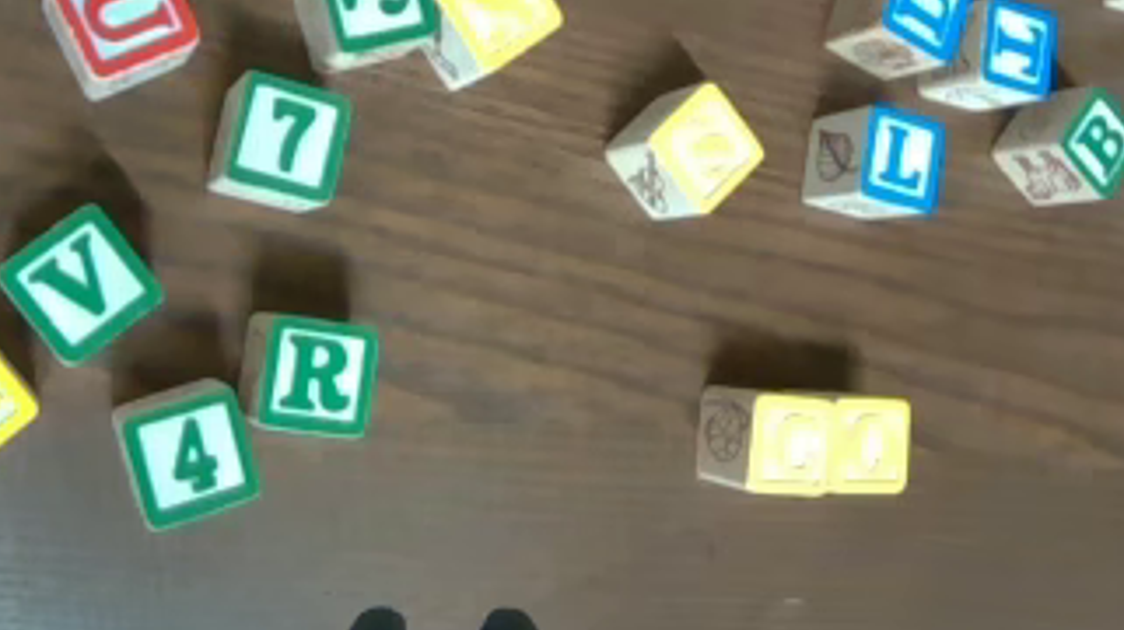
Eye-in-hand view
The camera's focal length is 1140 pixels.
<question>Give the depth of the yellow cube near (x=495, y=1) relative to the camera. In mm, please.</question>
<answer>approx. 321 mm</answer>
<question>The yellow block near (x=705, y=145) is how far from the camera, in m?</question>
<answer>approx. 0.345 m</answer>
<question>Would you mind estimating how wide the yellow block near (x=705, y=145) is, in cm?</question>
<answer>approx. 3.1 cm</answer>
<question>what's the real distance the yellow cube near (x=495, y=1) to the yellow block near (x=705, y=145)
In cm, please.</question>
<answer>approx. 7.9 cm</answer>
